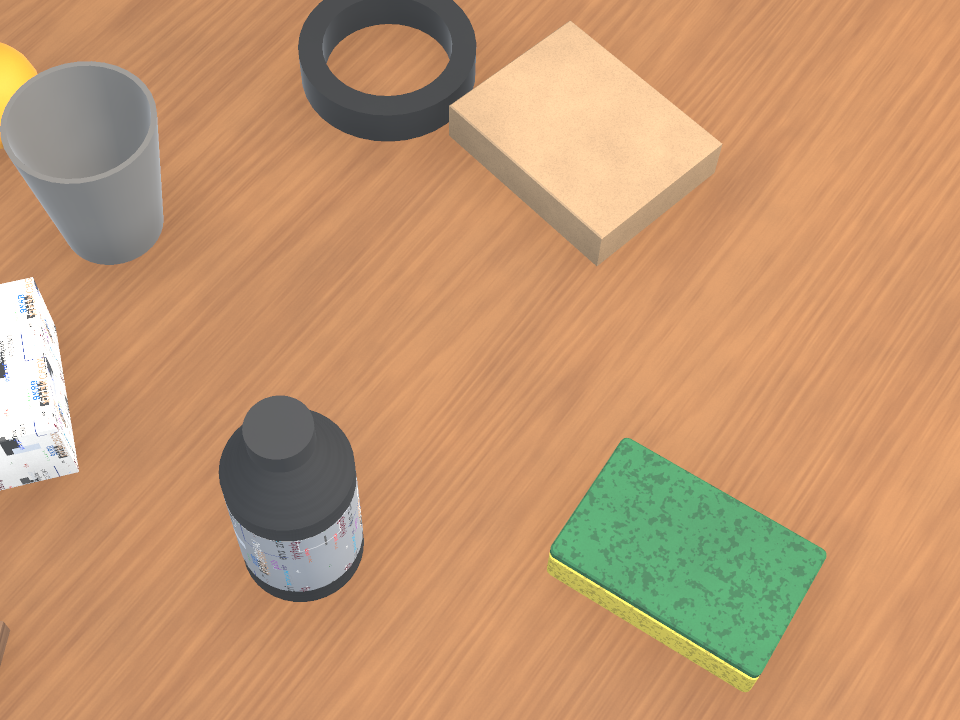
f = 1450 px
Operator: If I'm looking through this camera, how far away is the point at (239, 358)? (Unit: cm) Reply in plain English.
Robot: In camera coordinates, the point at (239, 358) has a depth of 77.0 centimeters.
Operator: Is the point at (445, 115) in front of the sponge at (685, 563), as seen from the camera?
Robot: No.
Operator: How much distance separates the camera from the point at (665, 157)? (Unit: cm) Reply in plain English.
Robot: The distance between the lens and the point at (665, 157) is 80.7 centimeters.
